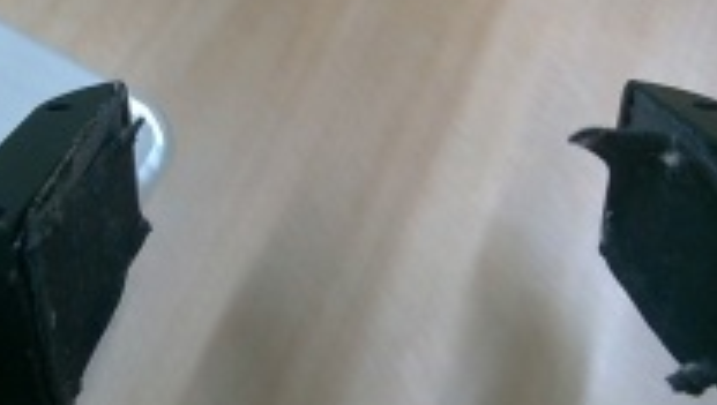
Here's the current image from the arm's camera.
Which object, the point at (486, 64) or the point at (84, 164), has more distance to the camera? The point at (486, 64).
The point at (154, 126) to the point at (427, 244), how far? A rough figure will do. Approximately 53 mm.
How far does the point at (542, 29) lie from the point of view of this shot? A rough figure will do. Approximately 141 mm.
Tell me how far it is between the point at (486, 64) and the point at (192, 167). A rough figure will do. Approximately 57 mm.
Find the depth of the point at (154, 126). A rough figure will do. Approximately 133 mm.
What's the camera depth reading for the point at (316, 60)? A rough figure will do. Approximately 138 mm.
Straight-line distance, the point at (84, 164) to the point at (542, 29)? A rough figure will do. Approximately 91 mm.
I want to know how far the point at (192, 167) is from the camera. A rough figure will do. Approximately 130 mm.
